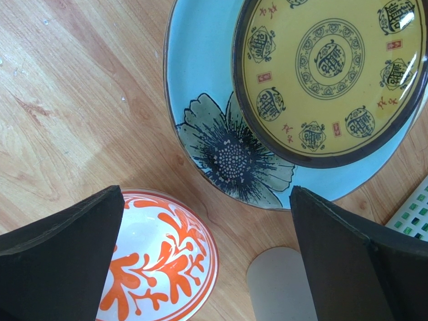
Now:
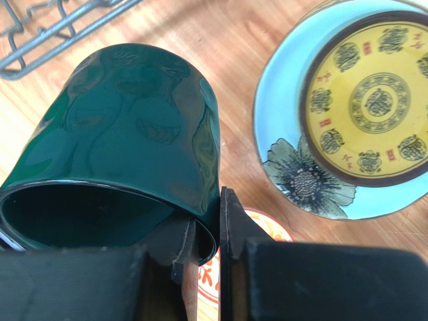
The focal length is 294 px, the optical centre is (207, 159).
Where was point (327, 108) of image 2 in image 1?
[268, 57]
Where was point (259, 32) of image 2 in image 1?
out of view
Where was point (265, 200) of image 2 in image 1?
[178, 183]
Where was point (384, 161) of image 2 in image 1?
[328, 137]
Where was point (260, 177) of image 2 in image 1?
[172, 150]
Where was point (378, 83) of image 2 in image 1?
[332, 33]
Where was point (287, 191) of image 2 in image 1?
[209, 169]
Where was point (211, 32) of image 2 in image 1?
out of view
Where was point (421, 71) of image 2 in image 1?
[380, 25]
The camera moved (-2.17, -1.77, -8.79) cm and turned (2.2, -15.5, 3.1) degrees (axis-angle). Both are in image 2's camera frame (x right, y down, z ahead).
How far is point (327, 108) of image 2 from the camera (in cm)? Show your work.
In image 1: (268, 57)
Lens distortion: small
Corrected for the turn = (268, 57) rotated by (-2.2, 15.5, -3.1) degrees = (351, 55)
Disparity in y = 55 − 108 = -53 px
Pixels from centre = 55 − 159 = -104 px
Depth = (focal length × move down − pixels from centre × move ahead) ÷ disparity = (294 × (-1.77) − (-104) × (-8.79)) ÷ (-53) = (-520.38 − 914.16) ÷ (-53) = -1434.54 ÷ (-53) = 27.1 cm
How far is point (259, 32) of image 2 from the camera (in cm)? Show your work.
In image 1: out of view, so can't triangulate
Estimated depth ≈ 28.4 cm
